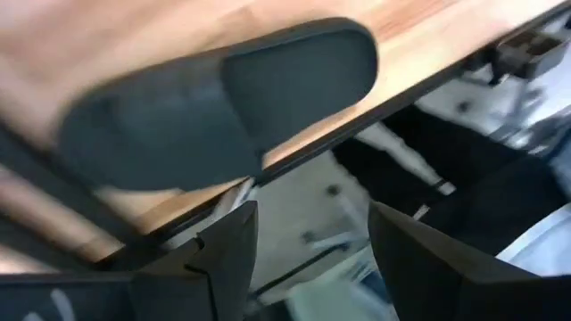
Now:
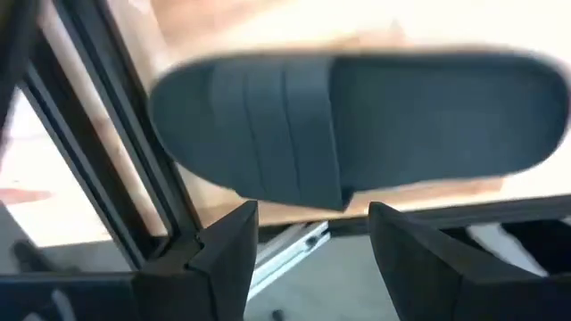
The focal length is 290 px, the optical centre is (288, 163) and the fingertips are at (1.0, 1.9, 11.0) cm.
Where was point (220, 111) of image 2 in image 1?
[139, 129]
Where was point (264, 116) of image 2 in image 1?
[181, 121]
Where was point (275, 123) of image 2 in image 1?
[190, 123]
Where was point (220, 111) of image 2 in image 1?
[137, 131]
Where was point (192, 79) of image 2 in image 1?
[94, 111]
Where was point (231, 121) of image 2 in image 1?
[150, 136]
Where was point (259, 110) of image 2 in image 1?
[175, 118]
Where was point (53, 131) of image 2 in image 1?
out of view
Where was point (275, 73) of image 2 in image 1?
[177, 84]
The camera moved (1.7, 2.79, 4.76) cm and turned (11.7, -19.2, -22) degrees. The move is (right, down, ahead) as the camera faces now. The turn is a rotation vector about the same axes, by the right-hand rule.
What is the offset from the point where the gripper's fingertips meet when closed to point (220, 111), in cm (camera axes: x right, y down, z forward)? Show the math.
Same point in image 1: (139, 129)
Lens distortion: small
Without the rotation = (139, 129) rotated by (-11.7, 19.2, 22) degrees = (257, 158)
Disparity in y = 158 - 111 = 47 px
Pixels from centre = 158 - 163 = -5 px
Depth = (focal length * move down - pixels from centre * move ahead) / disparity = (290 * 2.79 - (-5) * 4.76) / 47 = (809.1 - (-23.8)) / 47 = 832.9 / 47 = 17.7 cm
Right of the camera = (x - centre x) * depth / focal length = (220 - 288) * 17.7 / 290 = -4.2 cm
Down from the camera = (y - centre y) * depth / focal length = (111 - 163) * 17.7 / 290 = -3.2 cm
From the fingertips = (right, down, depth) - fingertips = (-4.2, -3.2, 17.7) - (1.0, 1.9, 11.0) = (-5.2, -5.1, 6.7) cm
Would the fingertips close on that exact spot? no
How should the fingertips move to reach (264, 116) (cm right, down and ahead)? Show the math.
Same point in image 1: (181, 121)
Lens distortion: small
Without the rotation = (181, 121) rotated by (-11.7, 19.2, 22) degrees = (292, 164)
Disparity in y = 164 - 116 = 48 px
Pixels from centre = 164 - 163 = 1 px
Depth = (focal length * move down - pixels from centre * move ahead) / disparity = (290 * 2.79 - 1 * 4.76) / 48 = (809.1 - 4.76) / 48 = 804.34 / 48 = 16.8 cm
Right of the camera = (x - centre x) * depth / focal length = (264 - 288) * 16.8 / 290 = -1.4 cm
Down from the camera = (y - centre y) * depth / focal length = (116 - 163) * 16.8 / 290 = -2.7 cm
From the fingertips = (right, down, depth) - fingertips = (-1.4, -2.7, 16.8) - (1.0, 1.9, 11.0) = (-2.4, -4.6, 5.8) cm
Would the fingertips close on that exact spot? no
